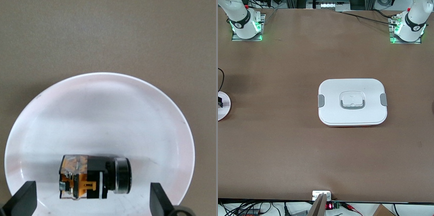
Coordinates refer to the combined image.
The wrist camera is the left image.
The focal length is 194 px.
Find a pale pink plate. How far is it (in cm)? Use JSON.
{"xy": [96, 106], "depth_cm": 18.9}
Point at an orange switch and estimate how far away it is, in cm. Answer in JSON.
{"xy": [94, 177], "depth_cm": 17.5}
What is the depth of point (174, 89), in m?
0.197
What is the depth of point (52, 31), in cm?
17.4
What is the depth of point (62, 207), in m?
0.213
